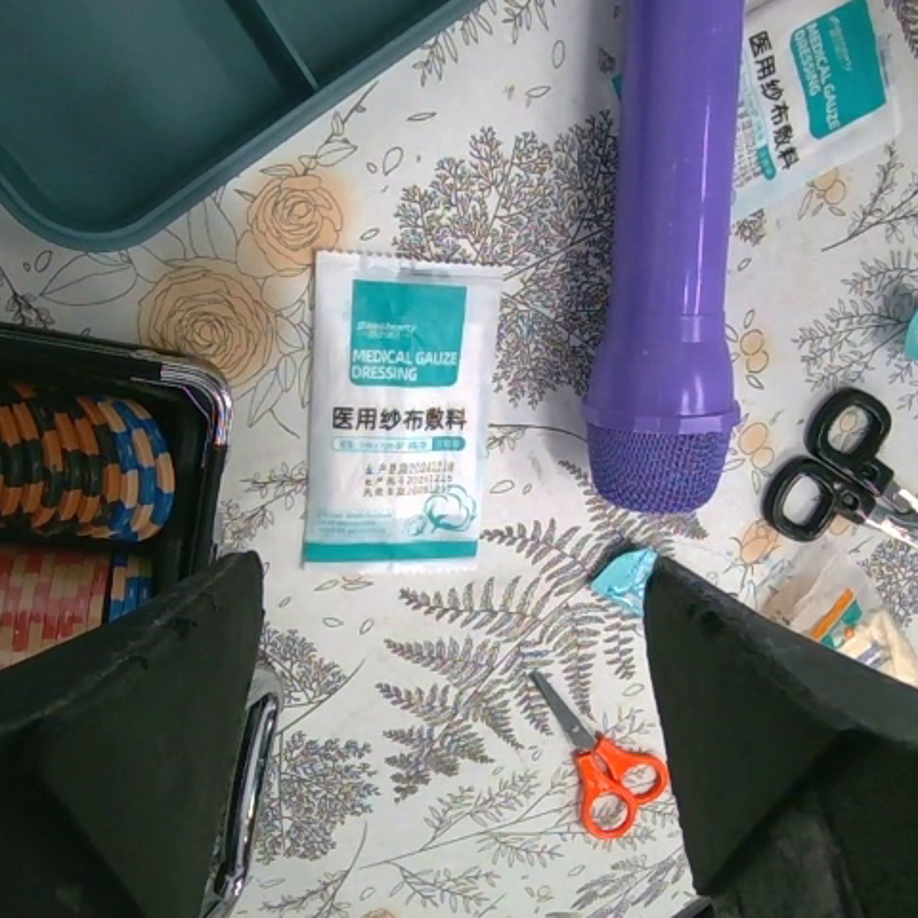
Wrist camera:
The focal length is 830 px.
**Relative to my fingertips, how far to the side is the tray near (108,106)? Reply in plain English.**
For the fingers to line up with the tray near (108,106), the hand should shift 9.0 centimeters left.

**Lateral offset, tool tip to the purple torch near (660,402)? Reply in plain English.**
The arm's lateral step to align the jaws with the purple torch near (660,402) is 6.2 centimeters right.

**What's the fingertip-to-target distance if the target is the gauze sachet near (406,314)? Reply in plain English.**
The straight-line distance between the gripper tips and the gauze sachet near (406,314) is 12.4 centimeters.

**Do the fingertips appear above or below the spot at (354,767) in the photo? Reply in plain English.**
The fingertips appear above the spot at (354,767) in the photo.

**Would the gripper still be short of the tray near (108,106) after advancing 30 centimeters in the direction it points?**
No

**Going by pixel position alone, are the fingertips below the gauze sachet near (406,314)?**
Yes.

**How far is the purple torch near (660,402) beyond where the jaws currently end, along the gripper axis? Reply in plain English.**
Along the tool axis, the purple torch near (660,402) sits beyond the tool tip by 8.9 centimeters.

